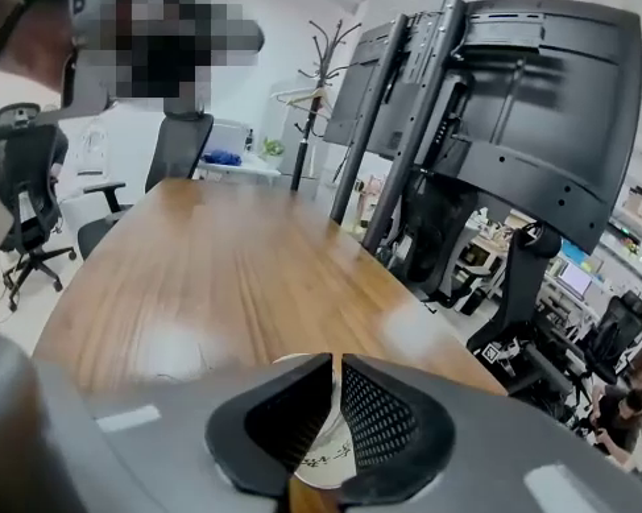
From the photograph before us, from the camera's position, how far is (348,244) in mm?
507

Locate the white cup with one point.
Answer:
[319, 456]

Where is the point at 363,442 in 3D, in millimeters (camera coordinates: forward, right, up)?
(75, 19, -94)

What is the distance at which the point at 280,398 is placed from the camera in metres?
0.07

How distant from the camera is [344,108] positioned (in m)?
0.80

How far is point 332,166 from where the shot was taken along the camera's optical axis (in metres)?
1.88

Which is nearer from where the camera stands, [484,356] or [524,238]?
[524,238]

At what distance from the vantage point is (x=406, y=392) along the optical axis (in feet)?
0.21

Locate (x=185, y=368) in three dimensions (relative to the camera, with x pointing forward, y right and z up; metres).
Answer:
(0.152, -0.128, -0.102)

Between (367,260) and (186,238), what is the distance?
0.38 meters

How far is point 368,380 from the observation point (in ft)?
0.26

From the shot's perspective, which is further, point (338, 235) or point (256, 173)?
point (256, 173)

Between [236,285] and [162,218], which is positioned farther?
[162,218]

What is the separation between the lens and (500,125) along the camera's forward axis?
0.29 m

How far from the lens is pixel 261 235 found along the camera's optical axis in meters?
0.43

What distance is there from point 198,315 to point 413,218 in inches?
41.90

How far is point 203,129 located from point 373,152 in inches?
28.20

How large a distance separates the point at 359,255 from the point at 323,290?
0.19 m
